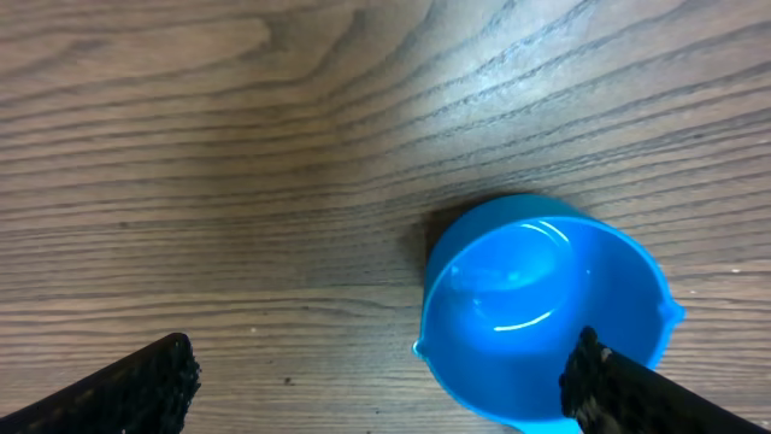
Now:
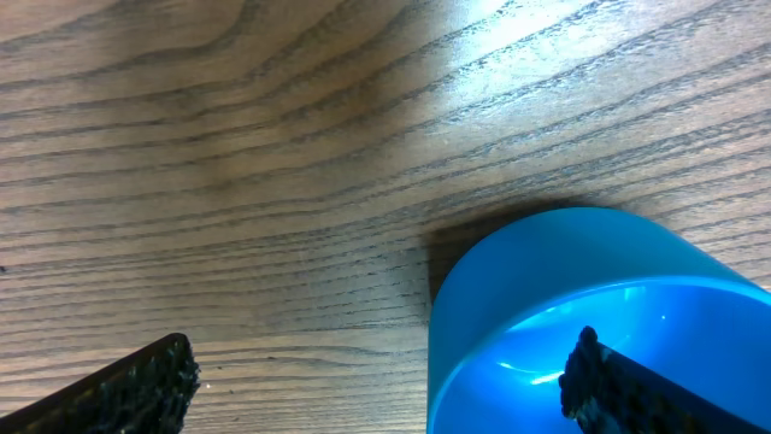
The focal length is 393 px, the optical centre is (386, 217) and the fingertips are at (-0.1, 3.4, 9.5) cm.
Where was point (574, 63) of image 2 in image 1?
[523, 104]
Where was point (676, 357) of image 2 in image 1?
[592, 305]
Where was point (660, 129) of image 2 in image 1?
[579, 149]
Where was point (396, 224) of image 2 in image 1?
[406, 205]
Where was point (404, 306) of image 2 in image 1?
[407, 269]
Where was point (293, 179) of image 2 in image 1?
[339, 169]
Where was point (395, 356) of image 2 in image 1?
[399, 310]
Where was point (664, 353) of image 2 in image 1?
[587, 305]
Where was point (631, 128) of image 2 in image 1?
[561, 147]
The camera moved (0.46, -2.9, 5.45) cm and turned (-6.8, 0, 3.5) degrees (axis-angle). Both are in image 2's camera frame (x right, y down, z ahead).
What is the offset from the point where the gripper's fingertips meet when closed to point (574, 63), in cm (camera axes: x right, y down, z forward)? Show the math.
Match in image 1: (523, 104)
Lens distortion: small
Without the rotation = (523, 104) rotated by (6.8, 0, -3.5) degrees = (520, 43)
Disparity in x = 520 - 574 = -54 px
Pixels from centre = 520 - 386 = 134 px
Depth = (focal length * move right - pixels from centre * move ahead) / disparity = (393 * 0.46 - 134 * 5.45) / (-54) = (180.78 - 730.3) / (-54) = -549.52 / (-54) = 10.2 cm
Right of the camera = (x - centre x) * depth / focal length = (574 - 386) * 10.2 / 393 = 4.9 cm
Down from the camera = (y - centre y) * depth / focal length = (63 - 217) * 10.2 / 393 = -4.0 cm
Offset = (right, down, depth) - fingertips = (4.9, -4.0, 10.2) - (-0.1, 3.4, 9.5) = (5.0, -7.4, 0.7) cm
Would closing now pinch that exact spot? no
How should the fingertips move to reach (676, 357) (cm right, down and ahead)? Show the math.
Match in image 1: (592, 305)
Lens distortion: small
Without the rotation = (592, 305) rotated by (6.8, 0, -3.5) degrees = (592, 245)
Disparity in y = 245 - 357 = -112 px
Pixels from centre = 245 - 217 = 28 px
Depth = (focal length * move down - pixels from centre * move ahead) / disparity = (393 * (-2.9) - 28 * 5.45) / (-112) = (-1139.7 - 152.6) / (-112) = -1292.3 / (-112) = 11.5 cm
Right of the camera = (x - centre x) * depth / focal length = (676 - 386) * 11.5 / 393 = 8.5 cm
Down from the camera = (y - centre y) * depth / focal length = (357 - 217) * 11.5 / 393 = 4.1 cm
Offset = (right, down, depth) - fingertips = (8.5, 4.1, 11.5) - (-0.1, 3.4, 9.5) = (8.6, 0.7, 2.0) cm
Would closing now pinch that exact spot? no
